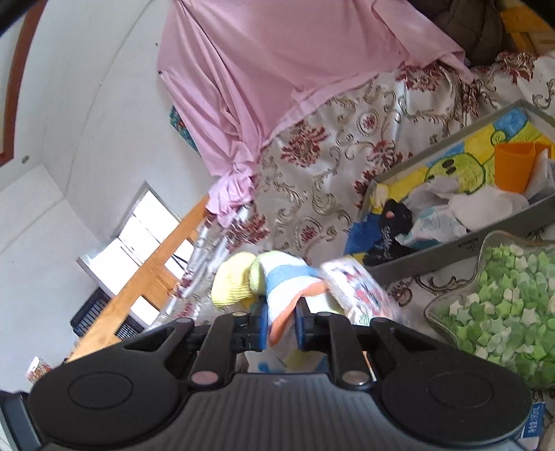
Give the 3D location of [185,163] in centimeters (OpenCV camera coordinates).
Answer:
(-54.7, -44.3, 136.0)

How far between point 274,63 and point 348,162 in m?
0.63

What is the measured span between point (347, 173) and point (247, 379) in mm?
525

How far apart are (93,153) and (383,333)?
7.112 feet

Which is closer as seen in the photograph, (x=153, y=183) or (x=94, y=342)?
(x=94, y=342)

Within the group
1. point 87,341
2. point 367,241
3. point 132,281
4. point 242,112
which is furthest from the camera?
point 242,112

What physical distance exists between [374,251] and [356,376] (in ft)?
0.93

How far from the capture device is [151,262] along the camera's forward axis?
67.9 cm

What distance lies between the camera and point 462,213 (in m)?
0.23

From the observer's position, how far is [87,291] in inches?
73.37

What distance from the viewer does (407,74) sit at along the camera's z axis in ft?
1.55

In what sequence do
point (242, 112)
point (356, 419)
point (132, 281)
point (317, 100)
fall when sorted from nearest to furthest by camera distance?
point (356, 419), point (132, 281), point (317, 100), point (242, 112)

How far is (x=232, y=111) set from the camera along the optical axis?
39.71 inches

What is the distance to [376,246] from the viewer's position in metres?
0.36

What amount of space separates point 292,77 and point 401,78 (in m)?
0.50

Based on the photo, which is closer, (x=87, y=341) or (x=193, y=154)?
(x=87, y=341)

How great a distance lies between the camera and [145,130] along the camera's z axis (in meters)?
1.29

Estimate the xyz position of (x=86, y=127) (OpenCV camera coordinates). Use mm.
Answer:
(-1464, -851, 1375)

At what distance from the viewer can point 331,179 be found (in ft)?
1.81

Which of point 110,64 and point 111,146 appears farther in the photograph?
point 111,146

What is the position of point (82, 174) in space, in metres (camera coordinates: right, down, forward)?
(-1.709, -0.573, 1.674)

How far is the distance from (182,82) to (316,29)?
0.69 meters

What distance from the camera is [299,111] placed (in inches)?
28.51
